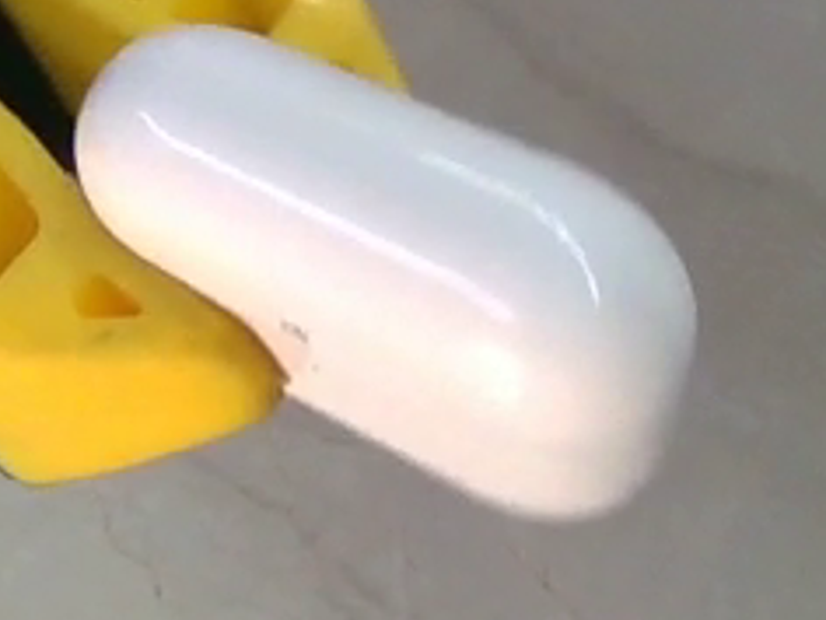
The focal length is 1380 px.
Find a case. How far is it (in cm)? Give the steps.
Position in the image: (386, 267)
Opposite edges: (76, 134), (682, 401)
Size in pixels = √((682 − 76)² + (401 − 134)²) = 662 px
Physical size ≈ 5.6 cm
Depth = focal length × physical size ÷ size in pixels = 1380 × 5.6 ÷ 662 = 11.7 cm
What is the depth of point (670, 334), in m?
0.107
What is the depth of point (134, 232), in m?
0.124
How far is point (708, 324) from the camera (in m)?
0.424
